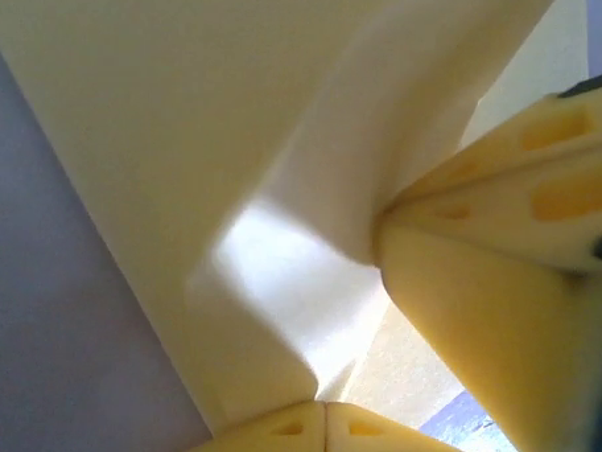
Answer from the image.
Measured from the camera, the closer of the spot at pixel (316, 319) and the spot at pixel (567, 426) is the spot at pixel (567, 426).
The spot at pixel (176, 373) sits 0.08 metres from the camera.
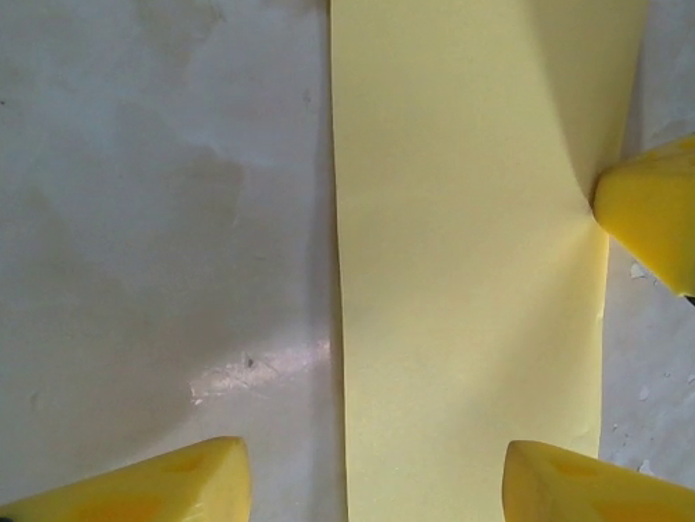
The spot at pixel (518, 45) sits 0.13 metres from the camera.
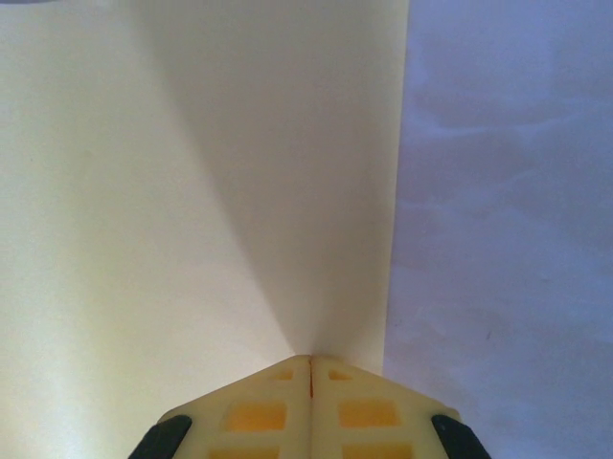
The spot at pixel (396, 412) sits 0.07 metres from the camera.
